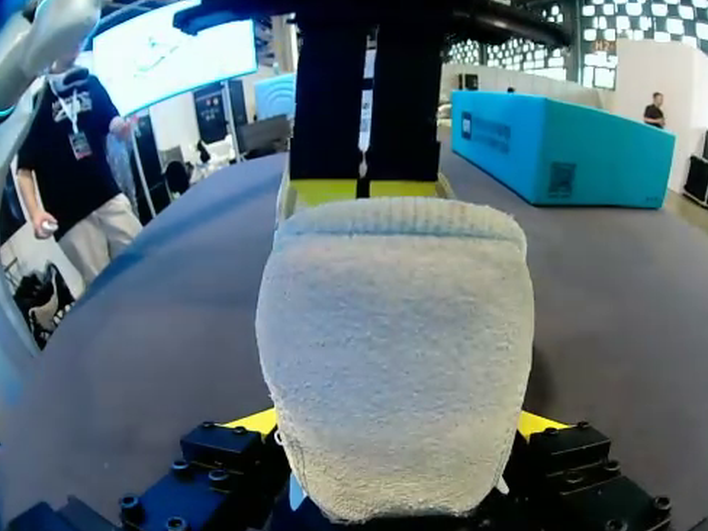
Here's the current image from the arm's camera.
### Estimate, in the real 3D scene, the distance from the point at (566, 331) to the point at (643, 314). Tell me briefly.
Somewhere around 8.4cm.

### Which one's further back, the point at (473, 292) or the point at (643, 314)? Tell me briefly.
The point at (643, 314).

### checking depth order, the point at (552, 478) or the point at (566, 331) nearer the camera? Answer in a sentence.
The nearer one is the point at (552, 478).

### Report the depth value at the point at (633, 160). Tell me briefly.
About 28.1cm.

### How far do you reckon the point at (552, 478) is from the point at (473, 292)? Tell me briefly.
Approximately 5.5cm.

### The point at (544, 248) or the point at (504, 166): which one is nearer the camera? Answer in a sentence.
That would be the point at (544, 248).

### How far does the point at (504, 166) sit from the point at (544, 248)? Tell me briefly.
About 20.1cm.

